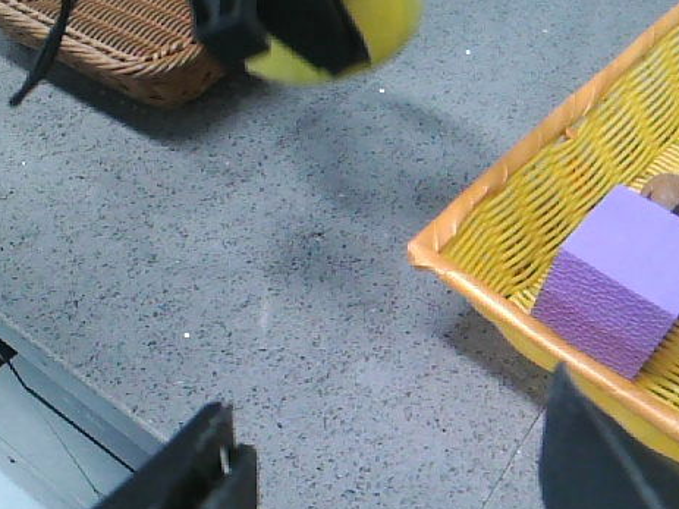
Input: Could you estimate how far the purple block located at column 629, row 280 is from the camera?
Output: The purple block located at column 629, row 280 sits about 31.9 centimetres away.
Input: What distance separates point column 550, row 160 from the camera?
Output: That's 40.1 centimetres.
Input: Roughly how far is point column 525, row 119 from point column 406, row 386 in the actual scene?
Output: I'd say 23.5 centimetres.
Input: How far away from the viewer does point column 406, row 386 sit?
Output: Approximately 37.1 centimetres.
